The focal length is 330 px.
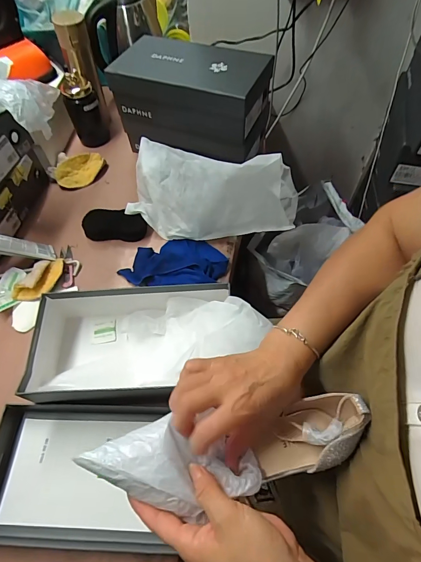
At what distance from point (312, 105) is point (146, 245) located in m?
0.665

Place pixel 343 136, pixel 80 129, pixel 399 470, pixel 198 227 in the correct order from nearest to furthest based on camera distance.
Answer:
1. pixel 399 470
2. pixel 198 227
3. pixel 80 129
4. pixel 343 136

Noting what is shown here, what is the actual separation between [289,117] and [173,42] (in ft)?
1.413

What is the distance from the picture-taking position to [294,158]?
3.580 feet

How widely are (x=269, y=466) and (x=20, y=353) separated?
453mm

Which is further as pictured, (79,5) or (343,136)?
(343,136)

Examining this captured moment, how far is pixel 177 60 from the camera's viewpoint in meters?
0.636

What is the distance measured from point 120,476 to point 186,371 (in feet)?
0.346

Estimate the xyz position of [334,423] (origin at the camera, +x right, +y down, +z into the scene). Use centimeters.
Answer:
(11.6, 13.3, 30.5)

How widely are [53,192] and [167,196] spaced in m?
0.286

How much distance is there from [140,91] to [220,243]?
33.4cm

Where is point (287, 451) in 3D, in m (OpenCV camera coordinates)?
(0.076, 0.169, 0.323)

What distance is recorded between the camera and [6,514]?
0.434 metres

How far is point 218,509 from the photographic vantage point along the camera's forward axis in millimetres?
264

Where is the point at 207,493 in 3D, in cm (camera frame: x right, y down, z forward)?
(-0.2, 18.1, 27.7)

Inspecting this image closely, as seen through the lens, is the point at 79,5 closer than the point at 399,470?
No

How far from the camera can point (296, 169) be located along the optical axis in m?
1.127

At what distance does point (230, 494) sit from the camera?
28.4cm

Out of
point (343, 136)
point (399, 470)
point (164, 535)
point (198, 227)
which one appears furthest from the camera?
point (343, 136)

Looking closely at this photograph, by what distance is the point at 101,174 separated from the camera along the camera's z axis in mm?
756

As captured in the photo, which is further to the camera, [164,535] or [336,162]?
[336,162]

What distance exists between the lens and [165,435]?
1.006 feet

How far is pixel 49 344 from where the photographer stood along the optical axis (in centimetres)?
53.7
